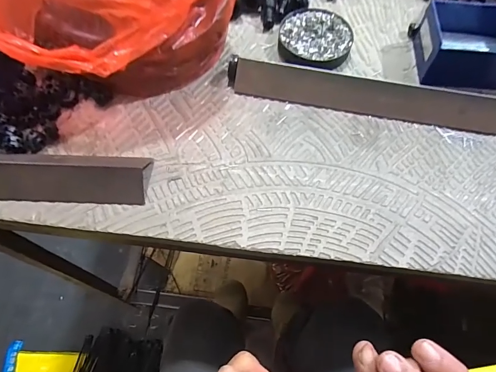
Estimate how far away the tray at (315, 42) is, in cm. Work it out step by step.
Endpoints: (277, 38), (353, 38)
True size ≈ 8.9 cm
Size in pixels = 353 - 277 = 76 px
Focal length ≈ 340 px
Depth = focal length * true size / size in pixels = 340 * 8.9 / 76 = 39.8 cm
